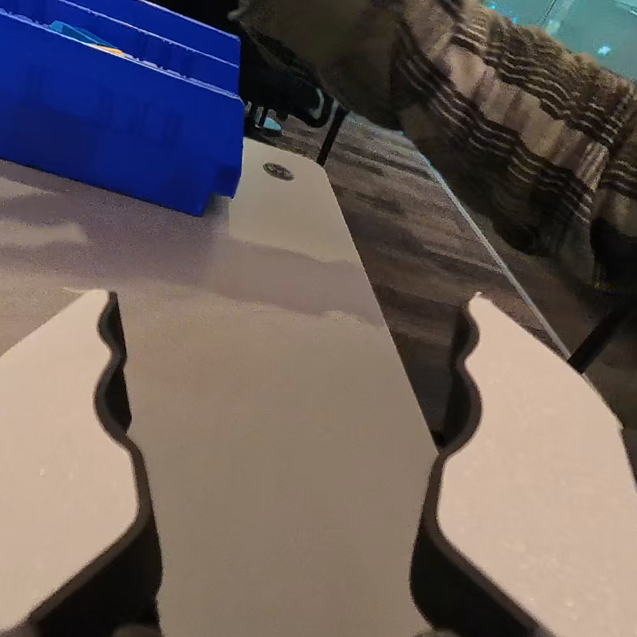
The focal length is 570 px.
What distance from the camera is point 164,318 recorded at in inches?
13.55

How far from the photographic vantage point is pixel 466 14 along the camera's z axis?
1.195 ft

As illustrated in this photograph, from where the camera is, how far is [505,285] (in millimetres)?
2709

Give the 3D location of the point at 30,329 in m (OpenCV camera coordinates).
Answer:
(-0.151, 0.006, 0.294)

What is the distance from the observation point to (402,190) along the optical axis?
10.666 feet

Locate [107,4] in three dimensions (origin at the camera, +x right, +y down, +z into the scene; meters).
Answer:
(-0.197, -0.289, 0.535)

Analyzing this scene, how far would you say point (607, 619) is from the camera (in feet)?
0.206

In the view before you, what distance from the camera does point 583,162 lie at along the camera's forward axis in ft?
1.256

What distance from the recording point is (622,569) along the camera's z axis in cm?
6.8

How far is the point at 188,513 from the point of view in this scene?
9.62 inches

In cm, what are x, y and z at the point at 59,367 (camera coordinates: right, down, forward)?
(-4.4, 0.9, 9.5)

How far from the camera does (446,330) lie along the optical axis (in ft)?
6.950
